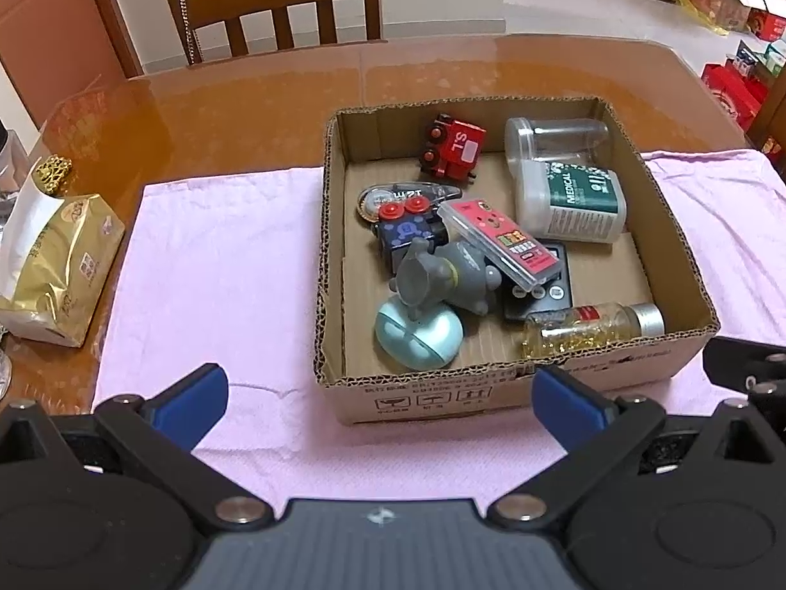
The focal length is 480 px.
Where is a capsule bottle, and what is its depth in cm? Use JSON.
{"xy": [594, 328], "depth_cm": 27.0}
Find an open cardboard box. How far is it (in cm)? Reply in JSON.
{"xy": [680, 274], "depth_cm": 28.4}
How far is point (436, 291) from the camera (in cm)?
28.8
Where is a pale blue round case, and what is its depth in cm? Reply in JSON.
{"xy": [418, 338], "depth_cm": 30.0}
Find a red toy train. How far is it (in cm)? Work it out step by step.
Position in the image: (453, 146)
Opposite edges: (442, 179), (460, 120)
Apparent size = √((460 - 442)² + (179 - 120)²) = 62 px
Physical size ≈ 5.3 cm
Depth = focal length · physical size / apparent size = 480 · 5.3 / 62 = 41.0 cm
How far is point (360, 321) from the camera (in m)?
0.334
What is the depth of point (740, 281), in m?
0.339
